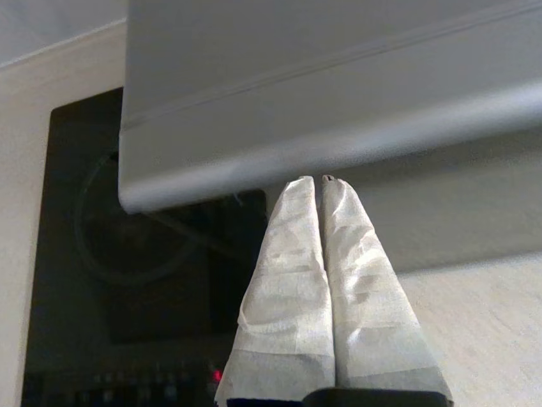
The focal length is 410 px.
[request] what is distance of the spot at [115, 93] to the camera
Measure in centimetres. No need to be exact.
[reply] approx. 53 centimetres
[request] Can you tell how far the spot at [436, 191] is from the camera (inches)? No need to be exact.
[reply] approx. 15 inches
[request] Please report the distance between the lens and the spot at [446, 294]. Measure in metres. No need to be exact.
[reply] approx. 0.36 metres
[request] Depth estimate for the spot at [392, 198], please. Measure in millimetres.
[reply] approx. 398 millimetres
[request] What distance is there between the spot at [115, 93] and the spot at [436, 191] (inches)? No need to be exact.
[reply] approx. 16 inches
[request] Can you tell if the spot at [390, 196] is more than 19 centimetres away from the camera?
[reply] yep
